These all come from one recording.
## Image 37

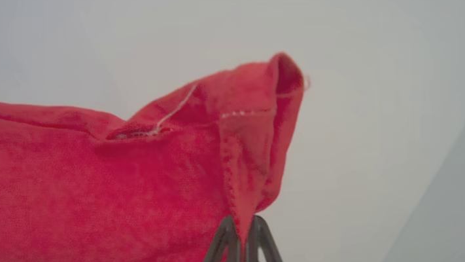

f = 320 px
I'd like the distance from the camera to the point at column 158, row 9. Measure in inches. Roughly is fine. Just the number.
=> 14
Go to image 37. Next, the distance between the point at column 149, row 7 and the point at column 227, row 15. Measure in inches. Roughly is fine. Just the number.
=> 3
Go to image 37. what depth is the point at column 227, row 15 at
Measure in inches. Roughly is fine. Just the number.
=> 14
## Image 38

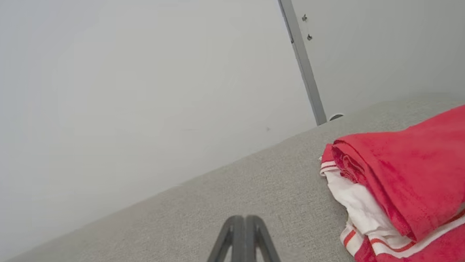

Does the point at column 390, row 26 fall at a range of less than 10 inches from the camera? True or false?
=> false
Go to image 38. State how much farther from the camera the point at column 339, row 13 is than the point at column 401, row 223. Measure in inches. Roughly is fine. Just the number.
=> 16
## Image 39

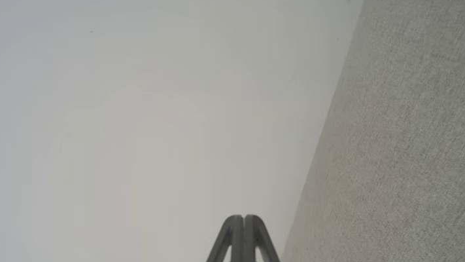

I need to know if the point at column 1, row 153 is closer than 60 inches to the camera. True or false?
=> true
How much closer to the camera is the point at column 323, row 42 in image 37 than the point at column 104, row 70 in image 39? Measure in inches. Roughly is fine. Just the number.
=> 9
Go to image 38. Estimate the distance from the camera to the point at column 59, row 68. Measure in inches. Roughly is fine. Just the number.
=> 24
